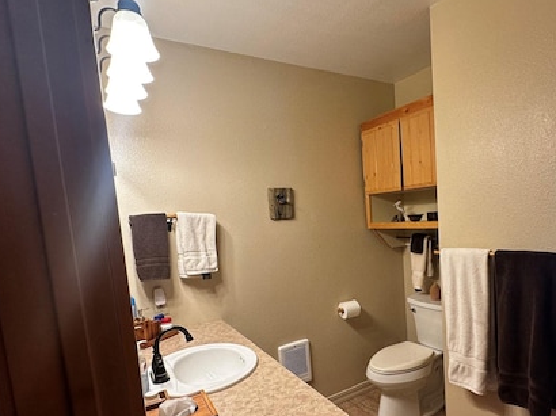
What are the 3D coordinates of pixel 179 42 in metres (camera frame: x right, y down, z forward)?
(-0.49, -0.87, 2.12)

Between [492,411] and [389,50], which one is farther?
[389,50]

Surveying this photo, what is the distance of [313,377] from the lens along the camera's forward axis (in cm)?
231

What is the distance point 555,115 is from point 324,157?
4.74 ft

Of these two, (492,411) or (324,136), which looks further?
(324,136)

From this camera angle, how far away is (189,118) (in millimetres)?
2125

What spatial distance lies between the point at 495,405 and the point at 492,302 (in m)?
0.52

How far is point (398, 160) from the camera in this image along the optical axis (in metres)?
2.22

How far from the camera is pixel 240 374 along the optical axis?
1.28 m

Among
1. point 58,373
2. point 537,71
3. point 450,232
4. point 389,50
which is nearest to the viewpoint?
point 58,373

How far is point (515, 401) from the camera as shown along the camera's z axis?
123cm

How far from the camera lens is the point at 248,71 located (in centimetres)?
228

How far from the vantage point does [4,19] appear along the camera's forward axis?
1.42 feet

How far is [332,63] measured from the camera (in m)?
2.35

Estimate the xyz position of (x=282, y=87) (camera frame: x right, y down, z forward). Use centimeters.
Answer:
(6, -75, 236)

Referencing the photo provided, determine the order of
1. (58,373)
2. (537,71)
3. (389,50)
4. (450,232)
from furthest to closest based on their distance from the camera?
(389,50), (450,232), (537,71), (58,373)

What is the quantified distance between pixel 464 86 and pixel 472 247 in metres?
0.74

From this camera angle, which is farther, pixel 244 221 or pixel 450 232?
pixel 244 221

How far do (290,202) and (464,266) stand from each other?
1.19m

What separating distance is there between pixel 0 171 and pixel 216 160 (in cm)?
176

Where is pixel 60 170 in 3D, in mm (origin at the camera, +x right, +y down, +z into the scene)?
(-231, -37, 442)

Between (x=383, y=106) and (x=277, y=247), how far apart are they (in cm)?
137

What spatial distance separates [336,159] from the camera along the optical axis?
2.49 meters
